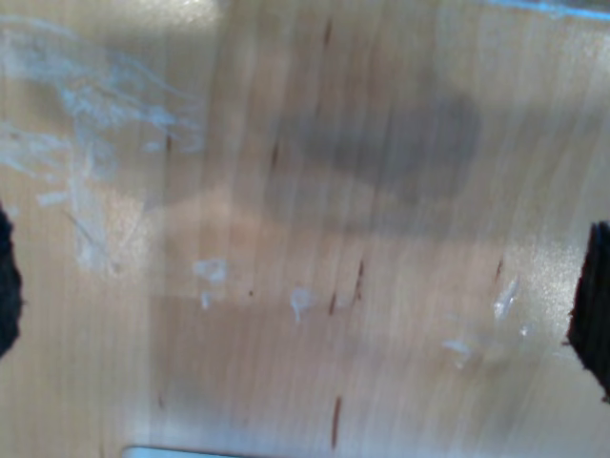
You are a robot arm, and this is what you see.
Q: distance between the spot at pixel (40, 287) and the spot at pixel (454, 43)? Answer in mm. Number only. 100
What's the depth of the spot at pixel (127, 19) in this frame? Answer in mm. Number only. 104
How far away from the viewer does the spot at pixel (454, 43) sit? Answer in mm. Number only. 103
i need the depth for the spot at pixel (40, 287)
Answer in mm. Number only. 129
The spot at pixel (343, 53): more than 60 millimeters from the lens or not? yes
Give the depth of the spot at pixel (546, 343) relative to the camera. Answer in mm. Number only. 130
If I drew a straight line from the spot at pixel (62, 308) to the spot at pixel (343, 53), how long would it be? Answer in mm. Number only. 83
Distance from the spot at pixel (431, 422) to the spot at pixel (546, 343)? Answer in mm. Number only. 34
